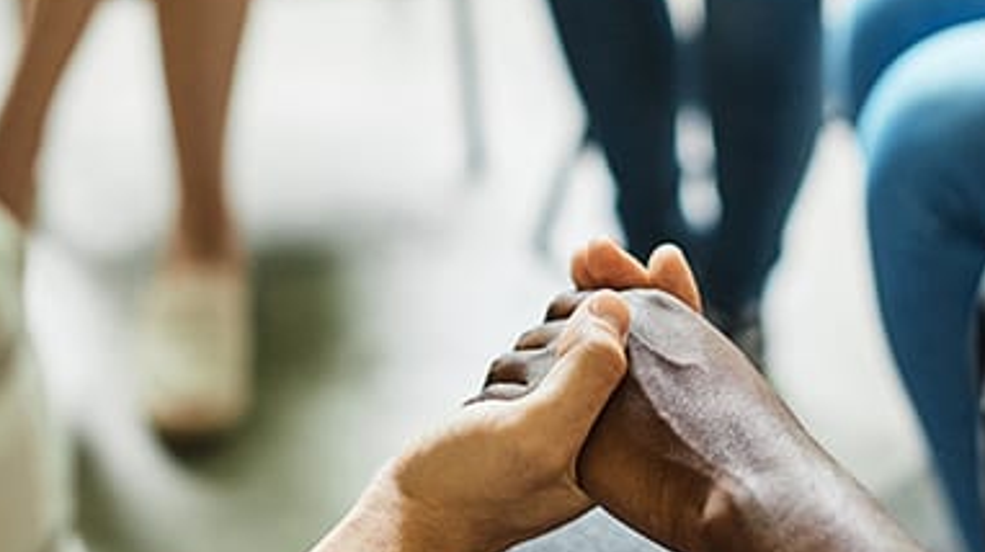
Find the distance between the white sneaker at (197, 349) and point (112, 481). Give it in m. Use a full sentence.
The white sneaker at (197, 349) and point (112, 481) are 0.167 m apart.
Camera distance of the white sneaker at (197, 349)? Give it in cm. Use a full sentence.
Seen from the camera, the white sneaker at (197, 349) lies at a depth of 250.7 cm.
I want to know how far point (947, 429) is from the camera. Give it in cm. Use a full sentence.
Seen from the camera, point (947, 429) lies at a depth of 193.6 cm.
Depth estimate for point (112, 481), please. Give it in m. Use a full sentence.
The range from the camera to point (112, 481) is 2.392 m.
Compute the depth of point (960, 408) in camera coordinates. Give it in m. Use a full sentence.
Relative to the camera, point (960, 408) sits at a depth of 1.916 m.
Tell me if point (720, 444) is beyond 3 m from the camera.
No
